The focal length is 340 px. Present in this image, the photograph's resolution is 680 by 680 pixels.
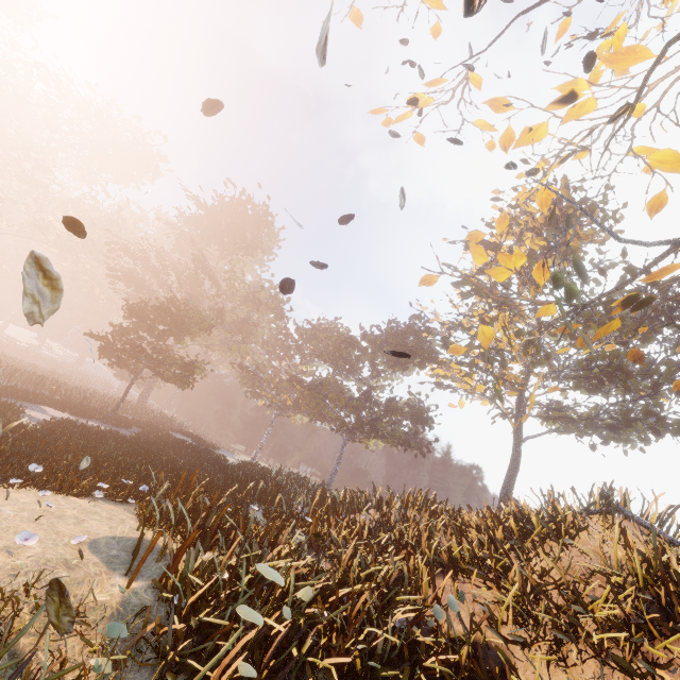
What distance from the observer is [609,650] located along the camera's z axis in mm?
5746

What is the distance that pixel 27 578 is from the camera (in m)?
4.47

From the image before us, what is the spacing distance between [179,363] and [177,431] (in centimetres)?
1282

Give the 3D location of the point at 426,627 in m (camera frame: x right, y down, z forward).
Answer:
(1.85, 6.14, 7.26)

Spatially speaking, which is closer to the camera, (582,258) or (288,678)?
(288,678)

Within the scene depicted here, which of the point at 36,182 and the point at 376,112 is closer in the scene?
the point at 376,112

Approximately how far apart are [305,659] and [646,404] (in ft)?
96.0

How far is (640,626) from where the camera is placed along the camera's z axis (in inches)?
225

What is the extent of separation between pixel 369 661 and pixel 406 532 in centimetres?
540

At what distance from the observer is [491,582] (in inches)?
313

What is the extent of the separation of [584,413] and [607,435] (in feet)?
21.6

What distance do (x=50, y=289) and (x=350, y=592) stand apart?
735cm

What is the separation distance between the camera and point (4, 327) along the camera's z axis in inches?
2464

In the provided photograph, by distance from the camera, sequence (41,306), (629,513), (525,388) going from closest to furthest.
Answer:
(41,306)
(629,513)
(525,388)

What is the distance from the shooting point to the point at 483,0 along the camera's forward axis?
1801 millimetres

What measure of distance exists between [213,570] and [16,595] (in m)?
2.75

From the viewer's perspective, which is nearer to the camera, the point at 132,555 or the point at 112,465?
the point at 132,555

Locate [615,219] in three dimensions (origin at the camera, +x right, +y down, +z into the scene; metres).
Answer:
(23.09, -10.10, 28.47)

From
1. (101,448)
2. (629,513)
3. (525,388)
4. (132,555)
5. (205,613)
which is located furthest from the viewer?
(525,388)

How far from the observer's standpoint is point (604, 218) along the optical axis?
2889 centimetres

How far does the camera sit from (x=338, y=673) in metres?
5.16

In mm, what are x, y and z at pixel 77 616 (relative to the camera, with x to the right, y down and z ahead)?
(-3447, 3628, 4457)

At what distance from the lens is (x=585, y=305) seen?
30.4 feet
